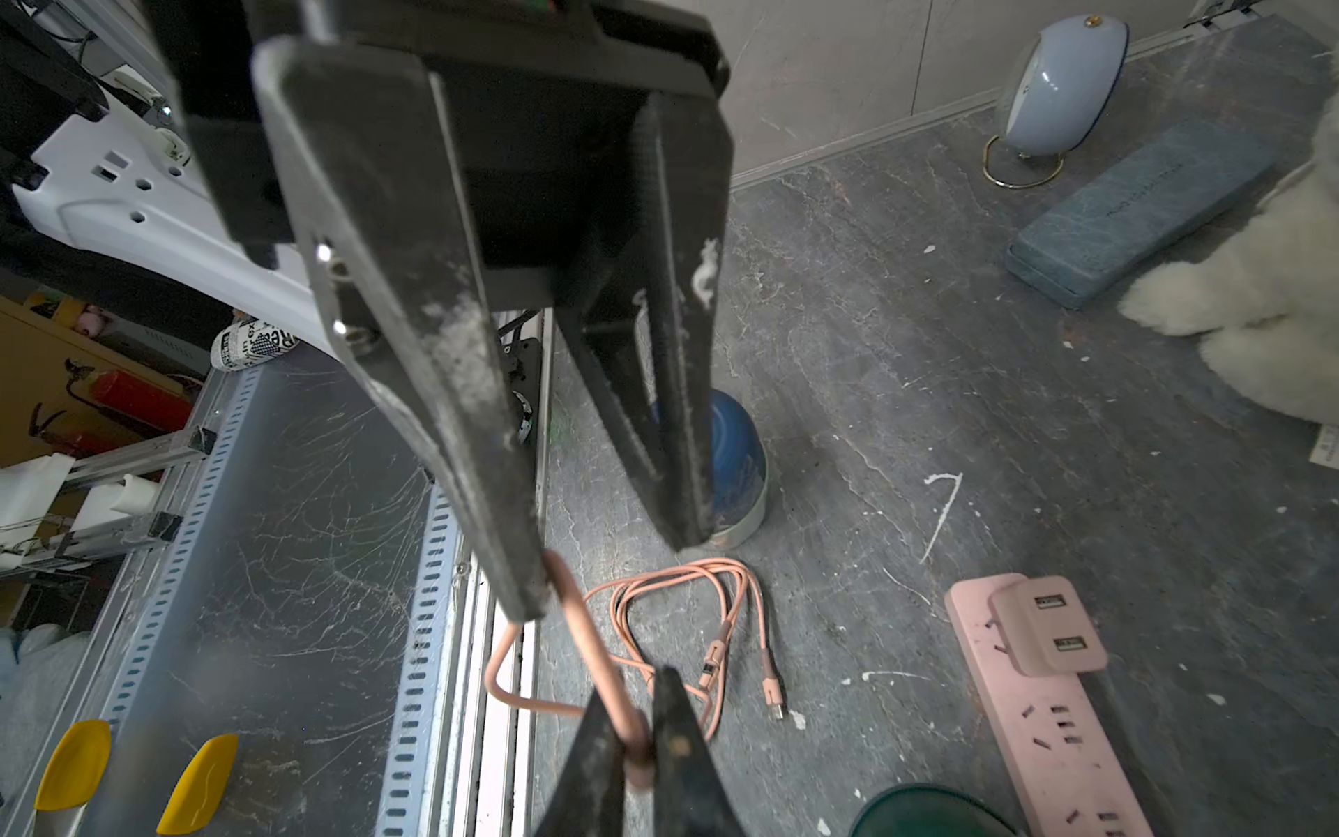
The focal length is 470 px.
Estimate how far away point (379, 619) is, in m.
0.430
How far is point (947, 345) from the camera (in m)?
0.377
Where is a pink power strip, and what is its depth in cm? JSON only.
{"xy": [1067, 774], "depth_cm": 23.7}
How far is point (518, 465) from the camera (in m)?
0.077
